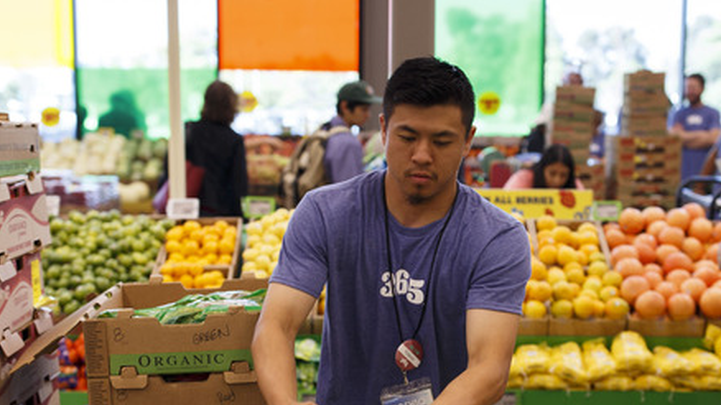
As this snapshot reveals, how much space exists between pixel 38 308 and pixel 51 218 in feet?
7.66

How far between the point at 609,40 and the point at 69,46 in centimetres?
678

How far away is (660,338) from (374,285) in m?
2.52

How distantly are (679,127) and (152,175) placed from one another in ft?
19.1

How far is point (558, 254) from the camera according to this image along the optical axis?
481 centimetres

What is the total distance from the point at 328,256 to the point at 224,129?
13.8 feet

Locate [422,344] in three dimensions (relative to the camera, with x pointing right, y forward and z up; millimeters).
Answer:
(148, 2262, -342)

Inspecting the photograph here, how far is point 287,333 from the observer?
2.18 metres

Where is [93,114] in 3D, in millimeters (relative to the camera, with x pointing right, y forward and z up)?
(-3342, 11998, 1095)

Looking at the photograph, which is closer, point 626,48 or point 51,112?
point 51,112

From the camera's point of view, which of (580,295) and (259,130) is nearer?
(580,295)

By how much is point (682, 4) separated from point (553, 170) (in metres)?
6.83

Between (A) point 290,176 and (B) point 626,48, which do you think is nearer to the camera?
(A) point 290,176

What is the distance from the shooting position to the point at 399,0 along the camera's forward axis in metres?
4.27

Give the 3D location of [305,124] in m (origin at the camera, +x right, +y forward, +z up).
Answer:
(-0.64, 11.12, 0.91)

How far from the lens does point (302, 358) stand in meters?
4.13

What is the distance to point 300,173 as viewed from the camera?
243 inches

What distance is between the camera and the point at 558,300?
14.6 ft

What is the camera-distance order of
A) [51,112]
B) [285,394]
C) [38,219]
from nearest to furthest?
1. [285,394]
2. [38,219]
3. [51,112]

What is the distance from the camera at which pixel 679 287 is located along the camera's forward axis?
4489 millimetres

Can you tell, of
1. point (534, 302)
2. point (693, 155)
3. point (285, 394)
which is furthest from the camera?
point (693, 155)

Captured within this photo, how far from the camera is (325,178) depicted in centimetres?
614

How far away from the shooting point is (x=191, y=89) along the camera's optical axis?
12.1 m
